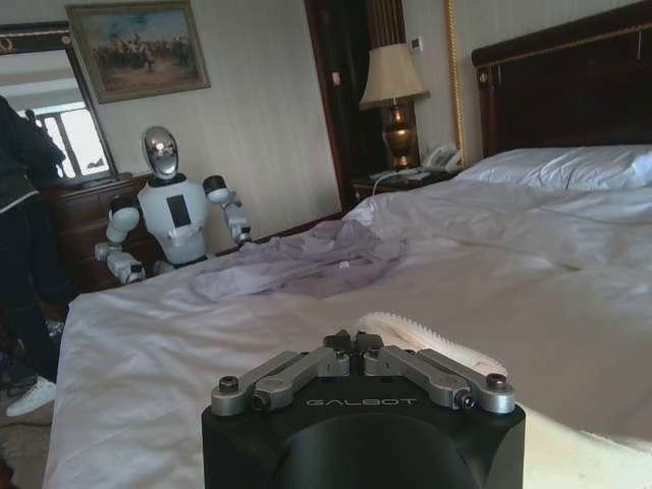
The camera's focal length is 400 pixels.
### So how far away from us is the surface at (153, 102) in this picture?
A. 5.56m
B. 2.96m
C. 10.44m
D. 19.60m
B

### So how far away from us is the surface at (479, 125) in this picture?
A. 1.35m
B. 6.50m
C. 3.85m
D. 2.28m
D

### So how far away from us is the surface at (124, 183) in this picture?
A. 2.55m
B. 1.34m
A

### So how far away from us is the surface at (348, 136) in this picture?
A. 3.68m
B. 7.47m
A

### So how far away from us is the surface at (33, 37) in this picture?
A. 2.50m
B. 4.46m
A

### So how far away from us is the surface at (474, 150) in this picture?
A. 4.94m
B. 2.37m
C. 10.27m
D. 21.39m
B

